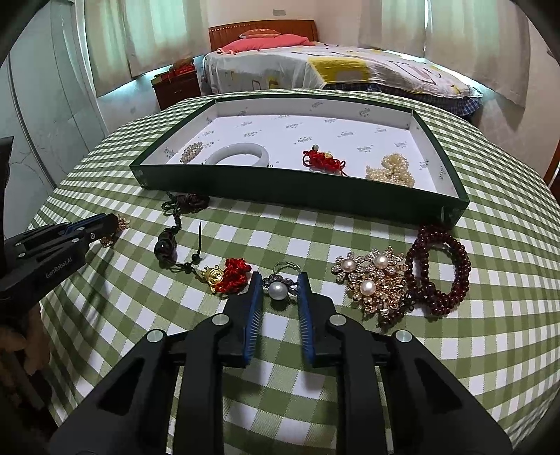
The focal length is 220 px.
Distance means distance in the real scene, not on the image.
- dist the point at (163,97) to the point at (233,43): 894 mm.
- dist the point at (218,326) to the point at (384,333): 93 mm.
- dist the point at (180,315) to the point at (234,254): 58 mm.
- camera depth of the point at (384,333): 104 mm.
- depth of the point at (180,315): 122 mm.
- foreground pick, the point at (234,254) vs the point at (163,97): The point at (234,254).
